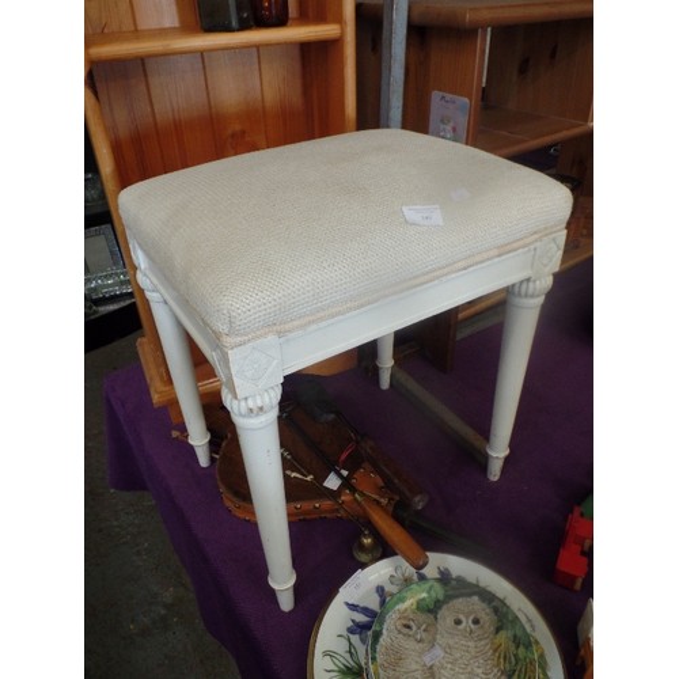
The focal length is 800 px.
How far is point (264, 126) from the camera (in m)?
1.05
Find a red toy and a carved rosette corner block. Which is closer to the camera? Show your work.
Red toy: pixel (575, 550), depth ≈ 88.7 cm
Carved rosette corner block: pixel (250, 370), depth ≈ 66.8 cm
Depths: 66.8 < 88.7
Closer: carved rosette corner block
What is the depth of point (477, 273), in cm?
77.7
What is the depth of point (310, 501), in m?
0.95
